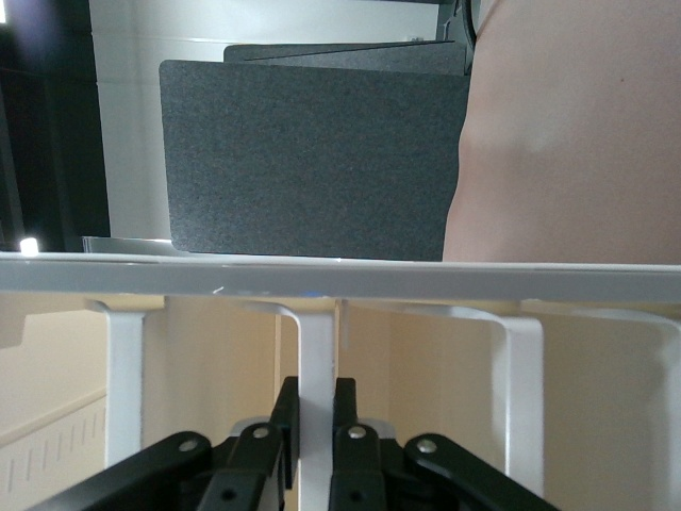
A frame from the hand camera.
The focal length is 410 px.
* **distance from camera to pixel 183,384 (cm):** 17.1
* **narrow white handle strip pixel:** 317,361
